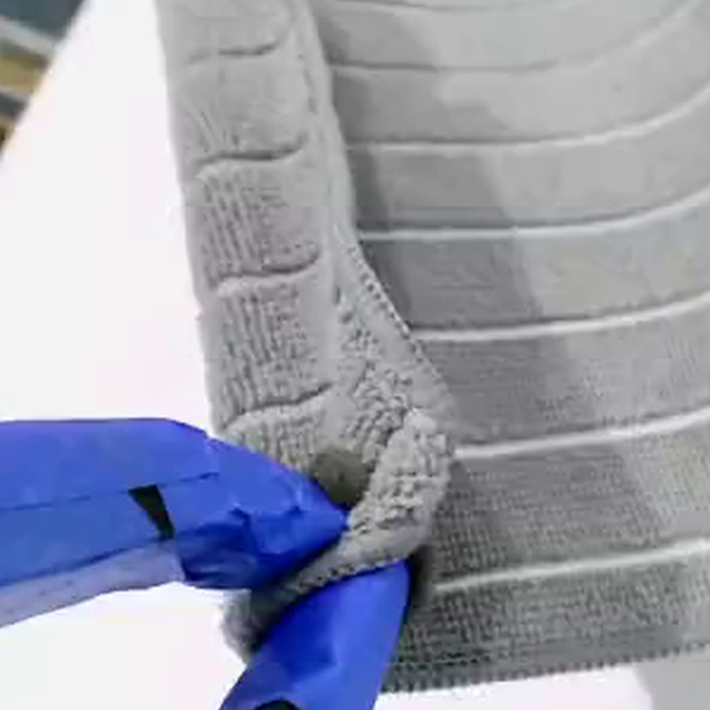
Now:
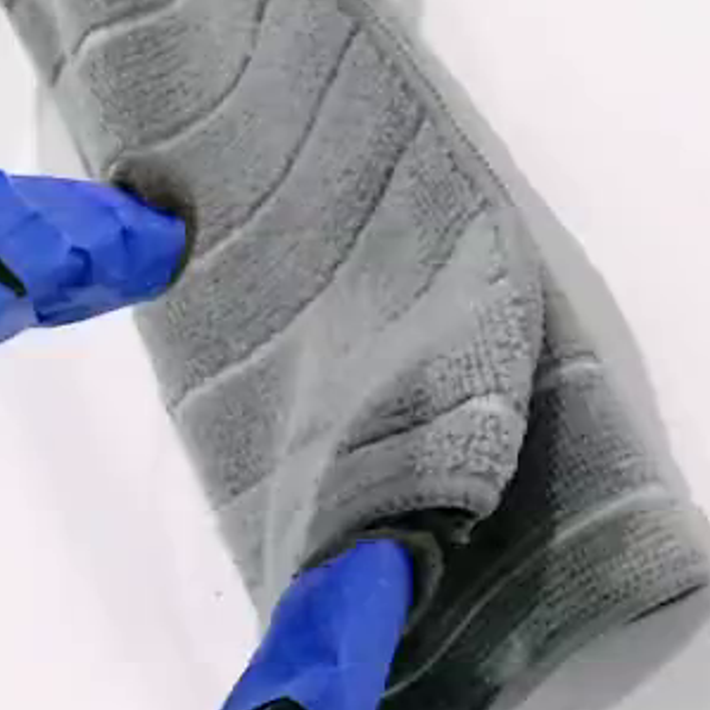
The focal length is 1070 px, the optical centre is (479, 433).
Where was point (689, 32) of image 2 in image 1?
out of view
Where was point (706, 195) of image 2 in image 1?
out of view
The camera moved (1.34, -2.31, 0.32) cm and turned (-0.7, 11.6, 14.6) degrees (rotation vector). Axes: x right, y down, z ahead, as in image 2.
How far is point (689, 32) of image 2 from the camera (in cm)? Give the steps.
Match in image 1: out of view, so can't triangulate
Estimated depth: about 18.2 cm
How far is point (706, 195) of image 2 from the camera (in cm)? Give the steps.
Match in image 1: out of view, so can't triangulate
Estimated depth: about 18.2 cm
